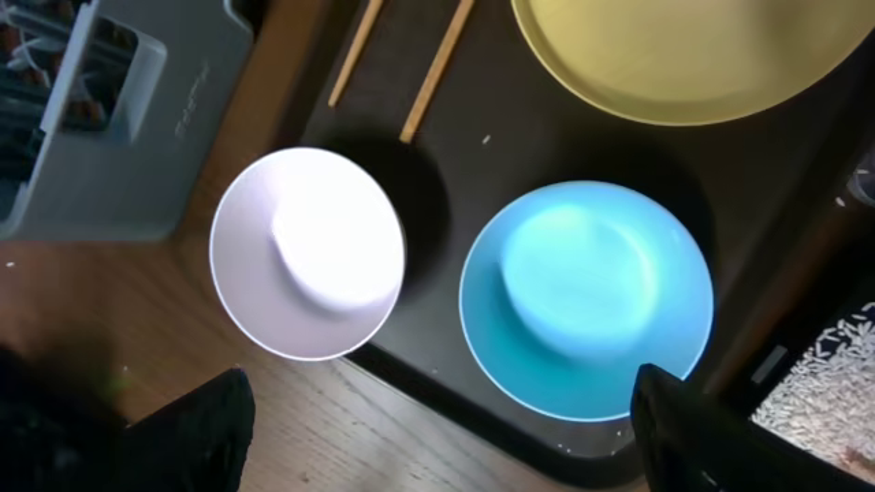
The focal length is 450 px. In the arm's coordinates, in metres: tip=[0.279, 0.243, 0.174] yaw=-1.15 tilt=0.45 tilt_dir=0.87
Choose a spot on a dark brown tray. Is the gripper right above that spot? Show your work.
Dark brown tray: pixel (740, 175)
Going straight down, the gripper lands at: (493, 299)
Offset right in the picture: about 0.131 m
Offset up in the picture: about 0.071 m
Picture right, in the arm's axes = (cos(yaw), sin(yaw)) = (cos(-1.15), sin(-1.15)) = (0.408, -0.913)
Picture up, in the arm's axes = (-sin(yaw), cos(yaw)) = (0.913, 0.408)
Move = offset right * picture right + offset up * picture up = 0.131 * (0.408, -0.913) + 0.071 * (0.913, 0.408) = (0.118, -0.091) m
Goal = tip + move = (0.279, 0.243) + (0.118, -0.091) = (0.397, 0.152) m
Length of the move = sqrt(0.118^2 + (-0.091)^2) = 0.149 m
Lined up (within 0.02 m)? 0.149 >= 0.02, so no
